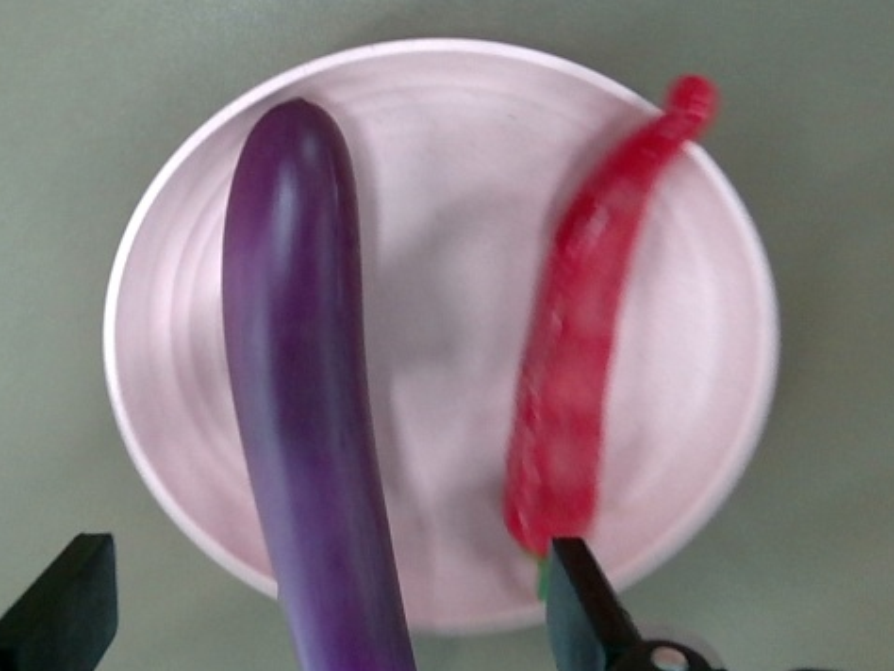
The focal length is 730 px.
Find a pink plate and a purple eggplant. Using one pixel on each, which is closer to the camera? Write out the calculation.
Pink plate: at (474, 136), depth ≈ 20.9 cm
Purple eggplant: at (293, 285), depth ≈ 17.9 cm
Compare the depths: 17.9 < 20.9
Closer to the camera: purple eggplant
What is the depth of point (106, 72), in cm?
21.1
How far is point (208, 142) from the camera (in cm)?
19.5
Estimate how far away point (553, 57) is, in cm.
18.8
